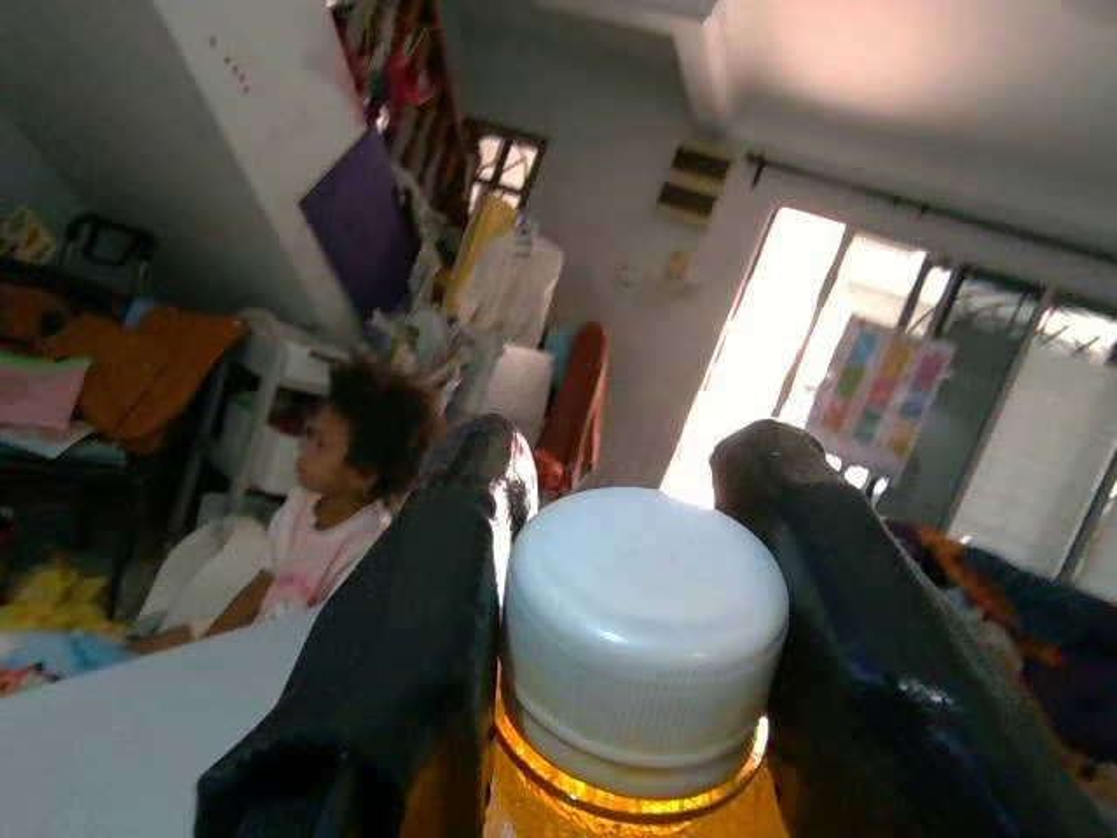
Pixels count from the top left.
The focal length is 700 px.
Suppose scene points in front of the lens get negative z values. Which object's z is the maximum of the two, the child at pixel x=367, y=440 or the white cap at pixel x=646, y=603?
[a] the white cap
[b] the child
a

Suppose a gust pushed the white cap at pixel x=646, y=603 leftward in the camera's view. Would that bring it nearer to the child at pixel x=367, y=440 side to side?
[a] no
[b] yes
b

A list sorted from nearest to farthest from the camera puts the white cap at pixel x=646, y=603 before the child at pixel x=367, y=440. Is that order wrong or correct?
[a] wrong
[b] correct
b

